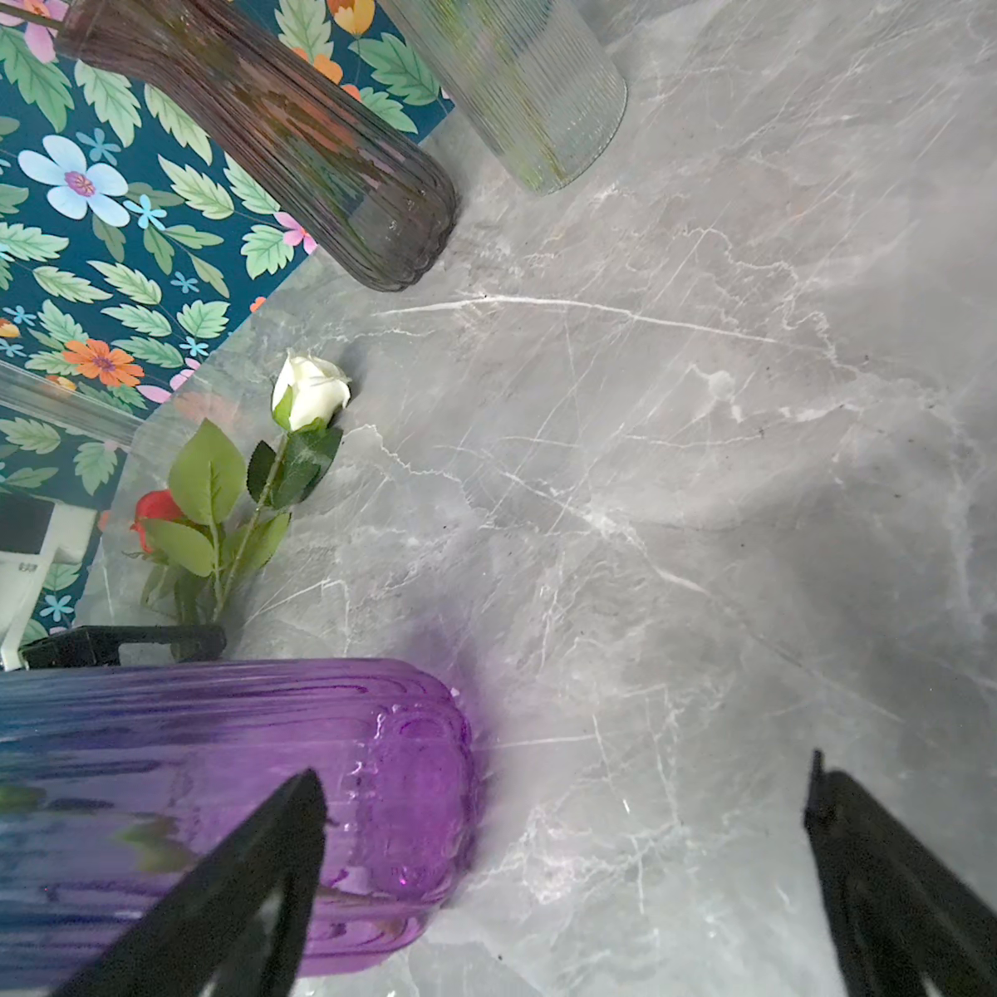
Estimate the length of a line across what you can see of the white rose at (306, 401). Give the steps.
Actual size ≈ 5.3 cm
Endpoints: (292, 430), (326, 361)
Size in the image = √((326 - 292)² + (430 - 361)²) = 77 px
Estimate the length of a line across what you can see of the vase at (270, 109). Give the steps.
Actual size ≈ 7.4 cm
Endpoints: (232, 160), (307, 62)
Size in the image = √((307 - 232)² + (160 - 62)²) = 123 px
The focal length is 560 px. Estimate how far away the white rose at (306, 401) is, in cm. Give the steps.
Distance from the camera = focal length · actual size / size in the image = 560 · 5.3 / 77 = 38.5 cm
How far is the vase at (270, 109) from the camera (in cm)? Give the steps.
Distance from the camera = focal length · actual size / size in the image = 560 · 7.4 / 123 = 33.7 cm
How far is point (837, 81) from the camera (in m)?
0.247
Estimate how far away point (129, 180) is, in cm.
56.5
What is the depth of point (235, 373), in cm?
62.5
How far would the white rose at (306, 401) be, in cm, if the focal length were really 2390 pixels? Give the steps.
Distance from the camera = focal length · actual size / size in the image = 2390 · 5.3 / 77 = 164.5 cm
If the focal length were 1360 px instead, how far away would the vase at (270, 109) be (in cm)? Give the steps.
Distance from the camera = focal length · actual size / size in the image = 1360 · 7.4 / 123 = 81.8 cm
